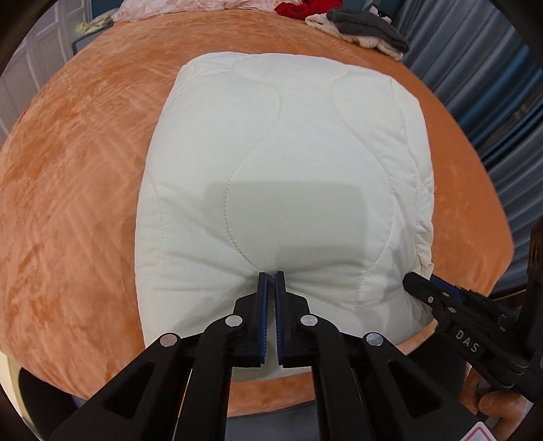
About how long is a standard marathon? About 42 kilometres
Distance of the cream quilted garment seen at x=288, y=152 from camera < 200 mm? Answer yes or no. Yes
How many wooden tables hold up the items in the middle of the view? There is one wooden table.
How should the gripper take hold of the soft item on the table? Pinch a loose edge and lift gently
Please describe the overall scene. A pale, padded fabric item with curved stitching lies spread out on a wooden table with rounded corners. Black gripper parts reach in from the bottom and lower right, and a small pile of folded fabric sits near the top. Dark blue-grey folds of fabric hang on the right side.
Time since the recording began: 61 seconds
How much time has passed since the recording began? 61 seconds
